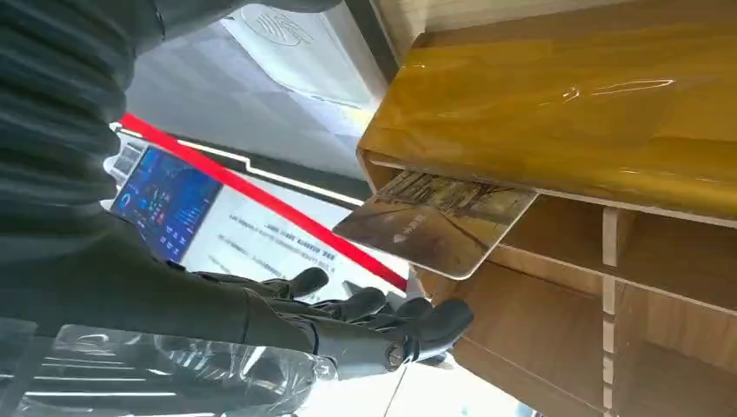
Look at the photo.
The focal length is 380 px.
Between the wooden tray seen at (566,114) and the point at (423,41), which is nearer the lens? the wooden tray seen at (566,114)
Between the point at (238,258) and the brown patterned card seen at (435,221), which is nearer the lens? the brown patterned card seen at (435,221)
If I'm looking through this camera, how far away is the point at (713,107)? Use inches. 3.5 in
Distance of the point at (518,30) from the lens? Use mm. 140 mm
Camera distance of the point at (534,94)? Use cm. 12.3 cm
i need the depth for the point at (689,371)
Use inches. 7.1 in
